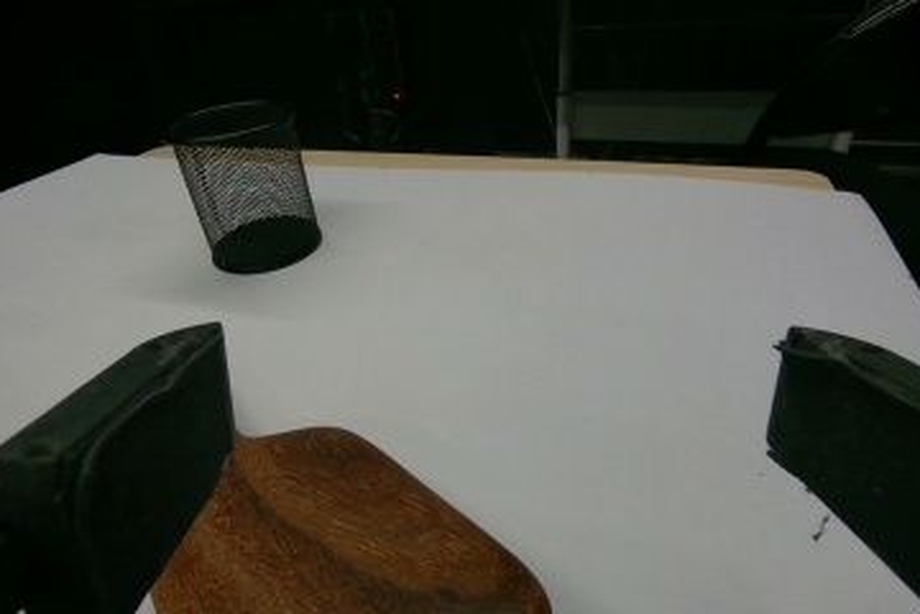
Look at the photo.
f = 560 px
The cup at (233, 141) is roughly 3 inches across.
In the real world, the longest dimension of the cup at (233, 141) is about 5 inches.
